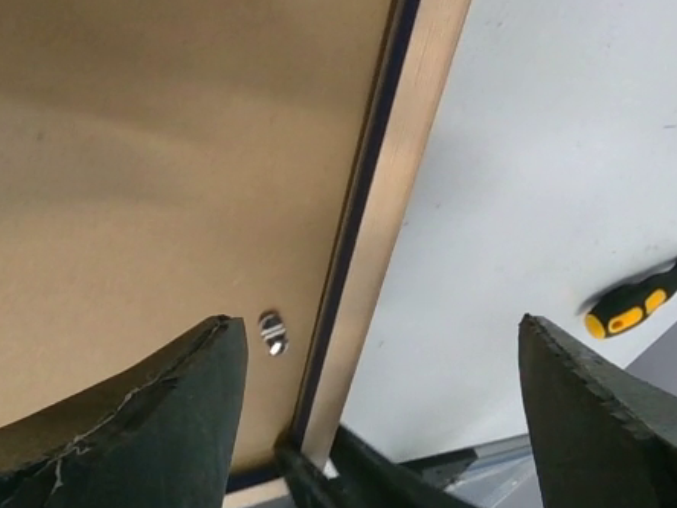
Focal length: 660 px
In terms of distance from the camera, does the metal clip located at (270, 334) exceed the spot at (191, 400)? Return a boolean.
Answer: True
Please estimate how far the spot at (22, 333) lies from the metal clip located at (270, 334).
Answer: 81 millimetres
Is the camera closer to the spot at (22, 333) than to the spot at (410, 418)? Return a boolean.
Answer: True
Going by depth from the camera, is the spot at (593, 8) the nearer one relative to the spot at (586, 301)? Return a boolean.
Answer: True
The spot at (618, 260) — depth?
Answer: 412 millimetres
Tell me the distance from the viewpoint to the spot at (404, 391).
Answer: 425 millimetres
